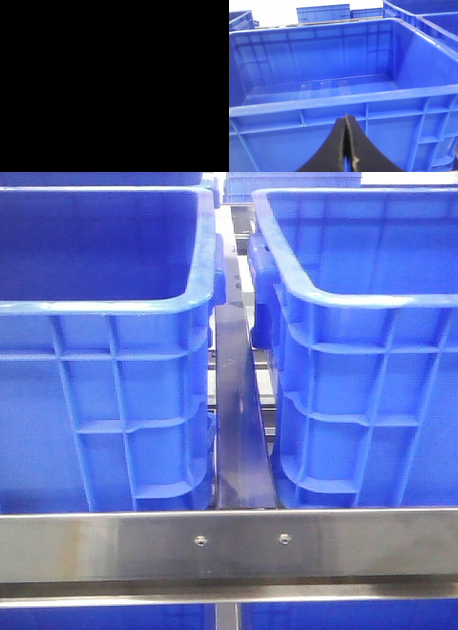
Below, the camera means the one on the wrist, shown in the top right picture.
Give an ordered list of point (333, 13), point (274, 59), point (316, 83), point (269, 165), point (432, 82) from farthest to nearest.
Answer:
point (333, 13) > point (316, 83) > point (274, 59) > point (432, 82) > point (269, 165)

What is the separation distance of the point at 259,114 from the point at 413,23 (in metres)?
0.426

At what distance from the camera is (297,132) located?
19.6 centimetres

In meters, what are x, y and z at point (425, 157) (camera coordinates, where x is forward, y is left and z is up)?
(0.248, -0.116, -0.106)

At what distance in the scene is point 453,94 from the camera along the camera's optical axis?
183 millimetres

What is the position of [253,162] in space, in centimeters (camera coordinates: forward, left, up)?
(21.0, 10.5, -9.5)

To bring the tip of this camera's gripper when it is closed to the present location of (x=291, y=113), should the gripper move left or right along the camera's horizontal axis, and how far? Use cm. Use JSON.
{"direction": "left", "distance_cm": 5.5}

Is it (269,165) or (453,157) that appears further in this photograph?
(453,157)

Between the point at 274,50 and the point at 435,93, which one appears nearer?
the point at 435,93

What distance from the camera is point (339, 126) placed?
97mm

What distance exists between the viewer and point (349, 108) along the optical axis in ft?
0.604

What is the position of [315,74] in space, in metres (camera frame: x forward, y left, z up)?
(0.503, 0.077, 0.020)

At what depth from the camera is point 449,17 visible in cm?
45.8

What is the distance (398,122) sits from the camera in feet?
0.669

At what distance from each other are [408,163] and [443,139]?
6.1cm

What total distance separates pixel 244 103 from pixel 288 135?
0.310 m

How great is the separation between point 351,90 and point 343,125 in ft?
1.220

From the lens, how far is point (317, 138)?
20.4 cm

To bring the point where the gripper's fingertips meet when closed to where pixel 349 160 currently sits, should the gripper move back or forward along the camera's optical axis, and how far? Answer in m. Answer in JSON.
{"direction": "back", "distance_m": 0.026}

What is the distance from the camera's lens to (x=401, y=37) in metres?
0.412

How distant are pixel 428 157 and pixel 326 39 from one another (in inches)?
13.26

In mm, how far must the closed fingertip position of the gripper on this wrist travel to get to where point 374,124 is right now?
92

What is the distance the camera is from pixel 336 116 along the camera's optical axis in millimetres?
188

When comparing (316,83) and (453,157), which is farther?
(316,83)

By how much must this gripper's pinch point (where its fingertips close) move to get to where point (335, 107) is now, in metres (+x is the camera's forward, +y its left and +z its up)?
(0.065, 0.010, 0.005)

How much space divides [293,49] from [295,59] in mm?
29

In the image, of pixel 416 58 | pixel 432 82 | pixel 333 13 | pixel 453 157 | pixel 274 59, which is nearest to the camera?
pixel 453 157
